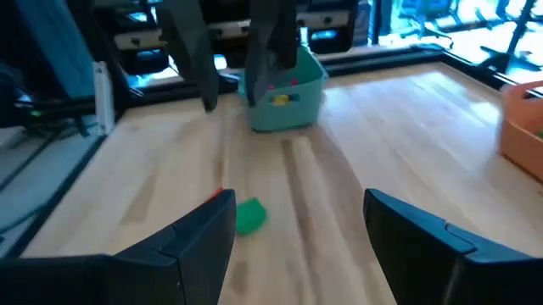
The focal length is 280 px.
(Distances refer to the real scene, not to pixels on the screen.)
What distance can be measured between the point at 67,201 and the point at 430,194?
0.475 meters

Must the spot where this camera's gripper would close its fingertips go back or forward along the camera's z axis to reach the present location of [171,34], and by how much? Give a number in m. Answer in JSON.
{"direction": "forward", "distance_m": 0.063}

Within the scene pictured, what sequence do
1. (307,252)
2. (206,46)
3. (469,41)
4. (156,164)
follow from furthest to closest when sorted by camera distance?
(469,41), (156,164), (307,252), (206,46)

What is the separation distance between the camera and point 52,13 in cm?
208.6

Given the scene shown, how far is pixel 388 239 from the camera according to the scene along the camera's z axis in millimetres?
86

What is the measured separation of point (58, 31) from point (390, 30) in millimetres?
3284

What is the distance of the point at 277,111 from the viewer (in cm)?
43.8

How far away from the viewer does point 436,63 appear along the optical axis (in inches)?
24.96

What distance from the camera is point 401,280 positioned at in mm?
80

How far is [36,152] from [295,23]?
2.791 meters

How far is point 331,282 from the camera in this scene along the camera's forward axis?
0.251 meters

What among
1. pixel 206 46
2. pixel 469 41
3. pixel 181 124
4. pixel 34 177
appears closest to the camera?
pixel 206 46

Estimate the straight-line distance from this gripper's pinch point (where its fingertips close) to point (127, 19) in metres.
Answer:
0.177

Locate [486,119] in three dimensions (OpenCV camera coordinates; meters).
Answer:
(0.332, -0.055, 0.433)

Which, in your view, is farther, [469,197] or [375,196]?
[469,197]

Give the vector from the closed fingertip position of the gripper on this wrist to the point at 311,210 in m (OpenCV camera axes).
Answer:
(0.030, 0.048, 0.212)

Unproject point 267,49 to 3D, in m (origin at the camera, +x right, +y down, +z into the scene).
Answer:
(-0.006, -0.066, 0.174)

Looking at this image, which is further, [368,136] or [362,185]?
[368,136]

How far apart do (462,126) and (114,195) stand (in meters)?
0.523

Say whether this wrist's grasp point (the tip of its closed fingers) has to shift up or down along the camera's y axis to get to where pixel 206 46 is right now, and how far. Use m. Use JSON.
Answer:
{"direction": "up", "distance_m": 0.091}

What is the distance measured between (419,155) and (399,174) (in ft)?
0.173

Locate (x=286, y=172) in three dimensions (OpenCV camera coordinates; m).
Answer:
(0.013, 0.026, 0.381)

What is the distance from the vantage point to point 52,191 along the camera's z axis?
0.401 meters

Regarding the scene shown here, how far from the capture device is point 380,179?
0.351 m

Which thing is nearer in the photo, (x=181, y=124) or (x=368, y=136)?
(x=368, y=136)

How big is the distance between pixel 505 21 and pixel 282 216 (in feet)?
14.260

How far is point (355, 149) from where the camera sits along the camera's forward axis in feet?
1.335
